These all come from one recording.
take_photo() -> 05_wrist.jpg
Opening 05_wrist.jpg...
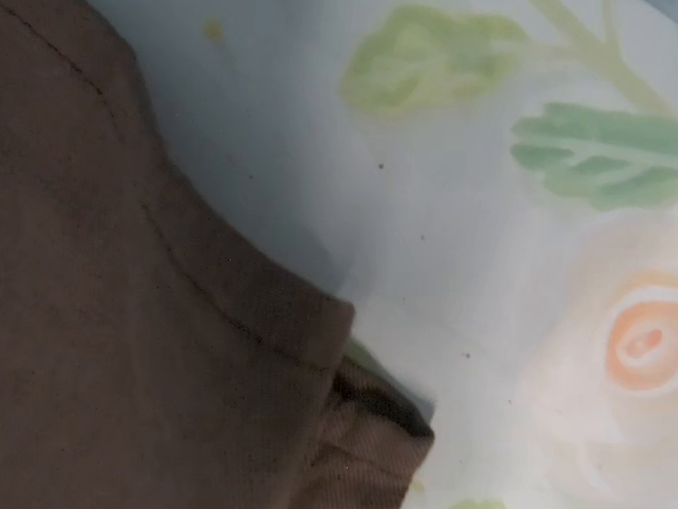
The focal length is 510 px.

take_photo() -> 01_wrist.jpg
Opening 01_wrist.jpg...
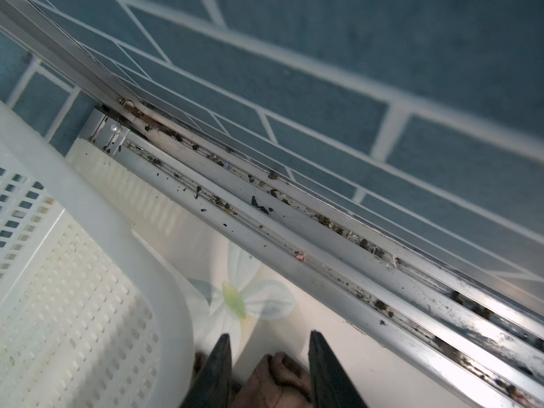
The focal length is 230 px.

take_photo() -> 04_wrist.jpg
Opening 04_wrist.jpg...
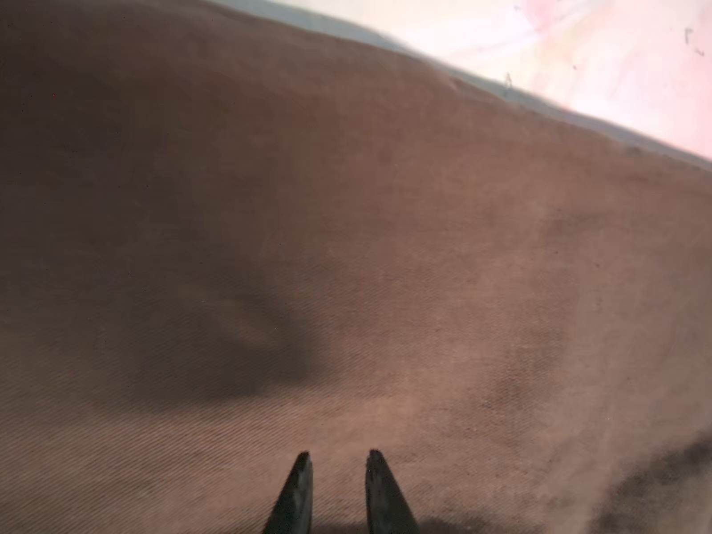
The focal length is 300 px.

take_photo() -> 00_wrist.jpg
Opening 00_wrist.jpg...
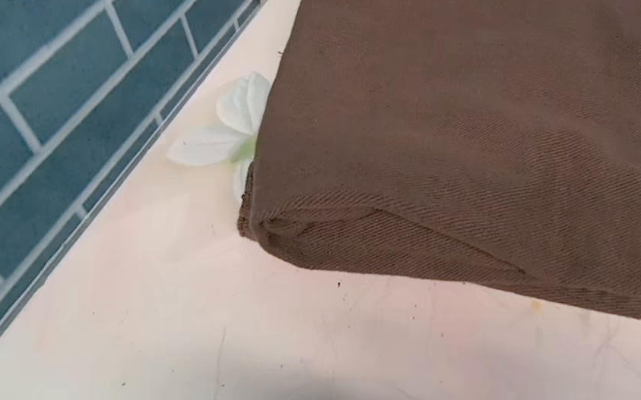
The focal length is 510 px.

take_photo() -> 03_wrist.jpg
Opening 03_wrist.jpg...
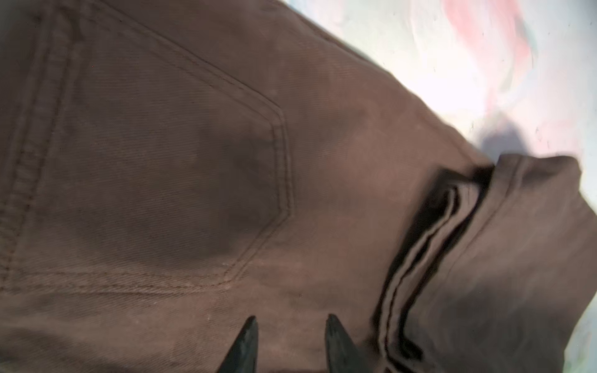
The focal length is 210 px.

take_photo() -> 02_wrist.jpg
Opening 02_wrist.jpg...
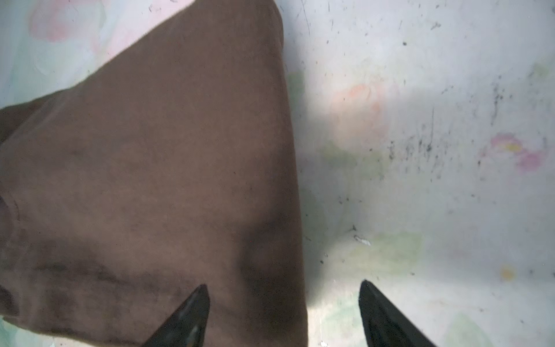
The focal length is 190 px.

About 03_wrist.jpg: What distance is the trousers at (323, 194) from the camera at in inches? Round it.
6
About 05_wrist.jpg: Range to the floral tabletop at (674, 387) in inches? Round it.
5
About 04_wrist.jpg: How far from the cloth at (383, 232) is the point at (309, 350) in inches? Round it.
2
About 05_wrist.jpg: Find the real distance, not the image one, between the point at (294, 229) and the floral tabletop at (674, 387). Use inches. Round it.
4
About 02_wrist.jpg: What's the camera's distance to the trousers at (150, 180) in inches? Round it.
6
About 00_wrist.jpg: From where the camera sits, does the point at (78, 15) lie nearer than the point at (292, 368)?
no
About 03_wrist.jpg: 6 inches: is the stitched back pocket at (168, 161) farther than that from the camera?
no
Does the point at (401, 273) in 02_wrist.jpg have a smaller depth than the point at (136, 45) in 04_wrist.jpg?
no
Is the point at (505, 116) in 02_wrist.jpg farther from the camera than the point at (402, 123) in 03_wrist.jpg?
no
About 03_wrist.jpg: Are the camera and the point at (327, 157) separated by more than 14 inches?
no
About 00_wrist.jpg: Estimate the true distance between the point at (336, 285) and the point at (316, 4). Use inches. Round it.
6
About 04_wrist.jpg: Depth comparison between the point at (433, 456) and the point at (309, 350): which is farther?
point at (433, 456)
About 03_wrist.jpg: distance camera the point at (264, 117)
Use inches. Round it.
5
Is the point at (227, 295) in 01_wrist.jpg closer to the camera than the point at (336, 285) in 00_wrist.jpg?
yes
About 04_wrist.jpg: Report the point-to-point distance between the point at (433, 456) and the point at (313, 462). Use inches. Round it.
2
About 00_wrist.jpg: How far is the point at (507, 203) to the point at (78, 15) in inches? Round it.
11
